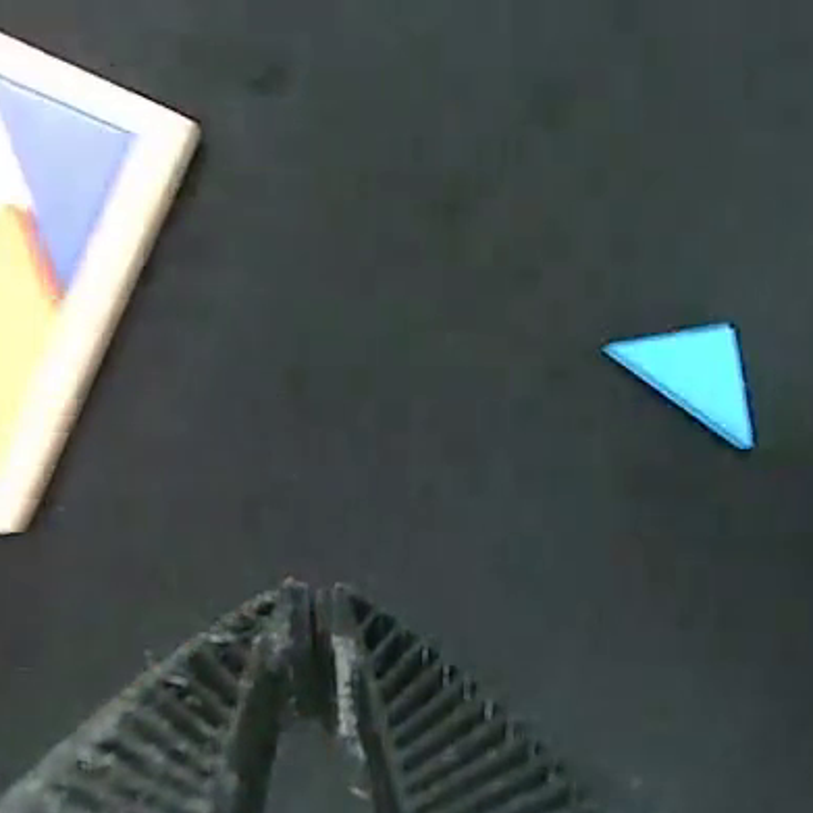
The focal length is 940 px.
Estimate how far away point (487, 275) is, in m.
0.277
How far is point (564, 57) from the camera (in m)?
0.285
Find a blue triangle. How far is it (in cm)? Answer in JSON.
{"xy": [693, 364], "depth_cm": 27.8}
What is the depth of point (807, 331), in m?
0.292
